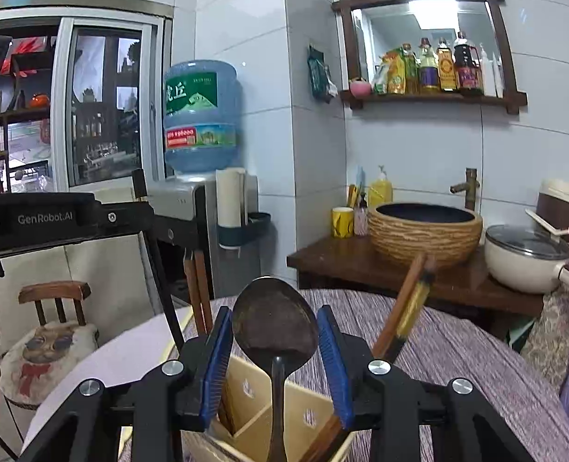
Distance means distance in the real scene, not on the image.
Q: I'm wondering how far the spot at pixel 473,212 is from the spot at pixel 124,49.
A: 1.423 m.
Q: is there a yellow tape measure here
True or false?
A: False.
Q: Locate a dark spoon with one point. Don't guess: give unknown if it isn't shown.
A: 274,326
Q: Judging from the image, how far is the spot at pixel 250,272 from the spot at pixel 186,254?
A: 0.249 m.
